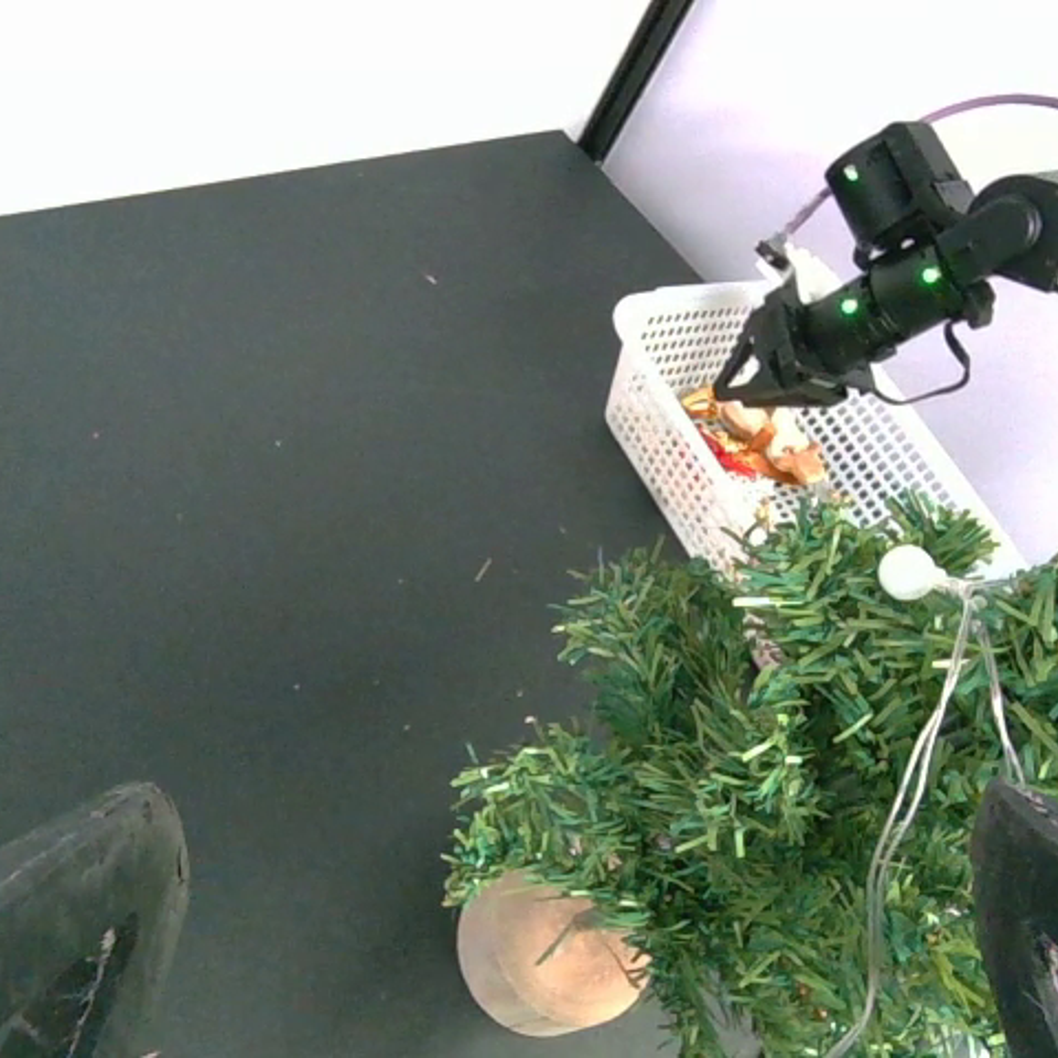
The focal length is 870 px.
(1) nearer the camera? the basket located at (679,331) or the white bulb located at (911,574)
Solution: the white bulb
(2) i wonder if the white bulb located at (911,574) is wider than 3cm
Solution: no
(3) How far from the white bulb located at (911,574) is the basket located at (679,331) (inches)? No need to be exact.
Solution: 20in
